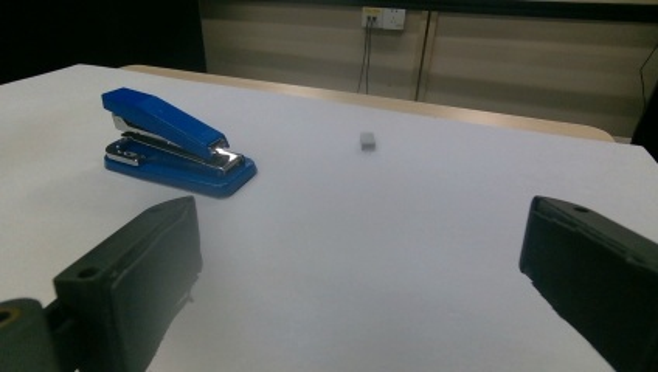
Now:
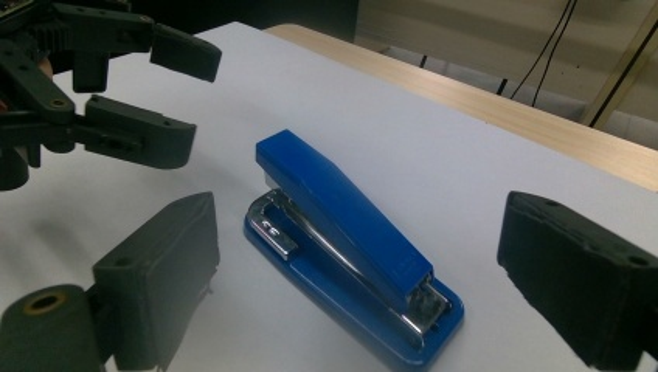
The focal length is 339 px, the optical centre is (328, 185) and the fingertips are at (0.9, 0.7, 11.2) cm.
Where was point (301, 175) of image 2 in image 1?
[135, 102]
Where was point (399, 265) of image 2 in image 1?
[201, 134]
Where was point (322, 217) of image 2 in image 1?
[150, 122]
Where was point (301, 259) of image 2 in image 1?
[151, 164]
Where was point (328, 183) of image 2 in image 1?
[153, 104]
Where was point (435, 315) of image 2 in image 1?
[232, 162]
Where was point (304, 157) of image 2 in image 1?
[137, 96]
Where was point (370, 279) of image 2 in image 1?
[188, 150]
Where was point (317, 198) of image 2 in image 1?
[146, 111]
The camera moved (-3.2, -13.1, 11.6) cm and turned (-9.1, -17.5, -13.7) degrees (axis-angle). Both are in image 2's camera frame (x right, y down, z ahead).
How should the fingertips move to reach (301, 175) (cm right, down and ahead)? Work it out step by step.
In image 1: (135, 102)
Lens distortion: small
Without the rotation = (135, 102) rotated by (9.1, 17.5, 13.7) degrees = (276, 24)
Parallax in y = 24 - 175 = -151 px
Pixels from centre = 24 - 185 = -161 px
Depth = (focal length * move down - pixels from centre * move ahead) / parallax = (339 * (-13.1) - (-161) * 11.6) / (-151) = (-4440.9 - (-1867.6)) / (-151) = -2573.3 / (-151) = 17.0 cm
Right of the camera = (x - centre x) * depth / focal length = (301 - 328) * 17.0 / 339 = -1.4 cm
Down from the camera = (y - centre y) * depth / focal length = (175 - 185) * 17.0 / 339 = -0.5 cm
Offset = (right, down, depth) - fingertips = (-1.4, -0.5, 17.0) - (0.9, 0.7, 11.2) = (-2.3, -1.2, 5.8) cm
Between the fingers? no
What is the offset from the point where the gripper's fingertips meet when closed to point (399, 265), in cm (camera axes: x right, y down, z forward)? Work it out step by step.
In image 1: (201, 134)
Lens distortion: small
Without the rotation = (201, 134) rotated by (9.1, 17.5, 13.7) degrees = (328, 66)
Parallax in y = 66 - 265 = -199 px
Pixels from centre = 66 - 185 = -119 px
Depth = (focal length * move down - pixels from centre * move ahead) / parallax = (339 * (-13.1) - (-119) * 11.6) / (-199) = (-4440.9 - (-1380.4)) / (-199) = -3060.5 / (-199) = 15.4 cm
Right of the camera = (x - centre x) * depth / focal length = (399 - 328) * 15.4 / 339 = 3.2 cm
Down from the camera = (y - centre y) * depth / focal length = (265 - 185) * 15.4 / 339 = 3.6 cm
Offset = (right, down, depth) - fingertips = (3.2, 3.6, 15.4) - (0.9, 0.7, 11.2) = (2.3, 2.9, 4.2) cm
Between the fingers? no
